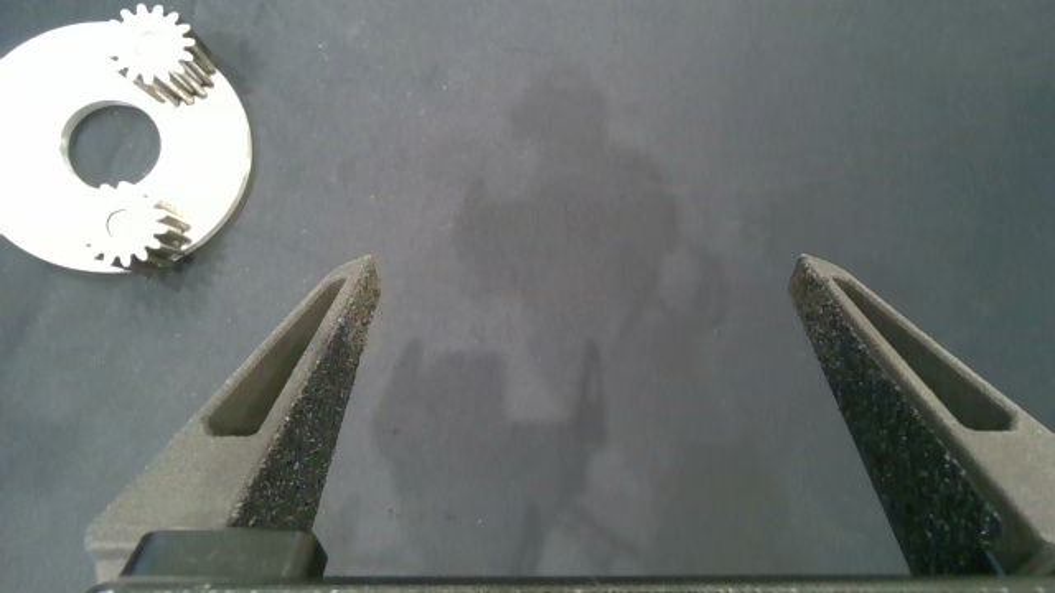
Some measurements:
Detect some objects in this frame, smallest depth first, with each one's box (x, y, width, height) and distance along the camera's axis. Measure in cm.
1. small metal gear: [112, 3, 104, 102], 27.5 cm
2. small metal gear: [87, 183, 103, 85], 27.9 cm
3. metal ring plate: [0, 21, 252, 252], 28.4 cm

